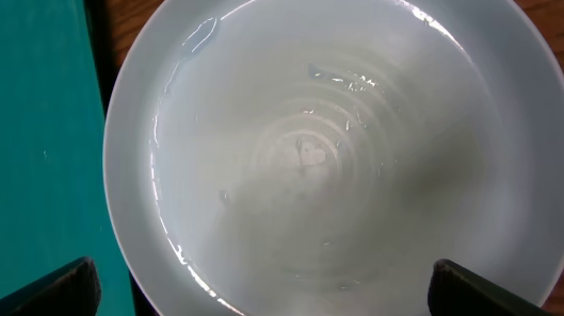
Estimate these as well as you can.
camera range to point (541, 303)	5 inches.
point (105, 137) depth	6 inches.
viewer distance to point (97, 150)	8 inches.
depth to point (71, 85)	8 inches.
